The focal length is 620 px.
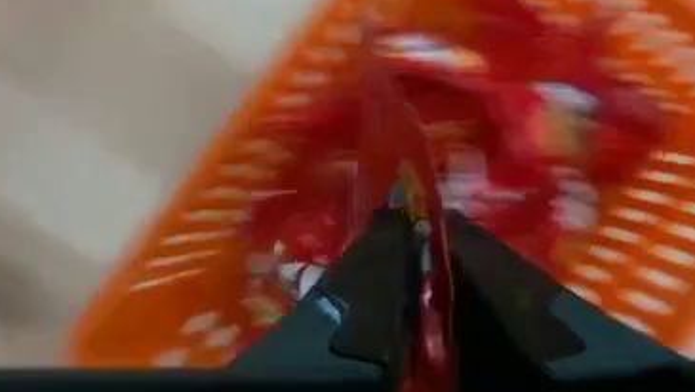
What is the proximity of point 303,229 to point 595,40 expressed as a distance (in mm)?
92

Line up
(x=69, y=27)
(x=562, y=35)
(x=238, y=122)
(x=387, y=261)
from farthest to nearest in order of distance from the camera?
(x=69, y=27), (x=562, y=35), (x=238, y=122), (x=387, y=261)

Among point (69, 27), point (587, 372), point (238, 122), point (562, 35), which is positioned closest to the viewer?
point (587, 372)

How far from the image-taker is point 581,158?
6.55 inches

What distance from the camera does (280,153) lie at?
0.515 ft

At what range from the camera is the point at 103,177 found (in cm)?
19.5

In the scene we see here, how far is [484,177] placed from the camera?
0.510 feet

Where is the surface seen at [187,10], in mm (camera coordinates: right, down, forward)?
(-50, -59, 193)

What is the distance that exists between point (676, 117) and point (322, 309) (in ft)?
0.449

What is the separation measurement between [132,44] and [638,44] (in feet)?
0.486

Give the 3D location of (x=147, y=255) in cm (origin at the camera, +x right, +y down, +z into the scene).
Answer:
(-4.5, 1.3, 14.2)

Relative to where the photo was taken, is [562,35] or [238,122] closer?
[238,122]

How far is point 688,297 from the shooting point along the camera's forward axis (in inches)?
5.84

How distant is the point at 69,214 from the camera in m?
0.196

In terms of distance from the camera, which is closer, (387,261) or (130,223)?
(387,261)

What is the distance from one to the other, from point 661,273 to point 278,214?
0.326ft

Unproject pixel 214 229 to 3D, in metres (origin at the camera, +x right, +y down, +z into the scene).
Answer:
(-0.033, 0.008, 0.158)

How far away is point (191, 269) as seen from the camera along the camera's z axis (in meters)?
0.160

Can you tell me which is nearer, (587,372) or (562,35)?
(587,372)

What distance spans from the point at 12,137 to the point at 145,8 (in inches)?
2.26

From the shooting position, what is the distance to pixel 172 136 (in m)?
0.195

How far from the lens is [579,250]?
17.8cm

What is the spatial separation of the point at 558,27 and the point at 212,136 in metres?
0.108
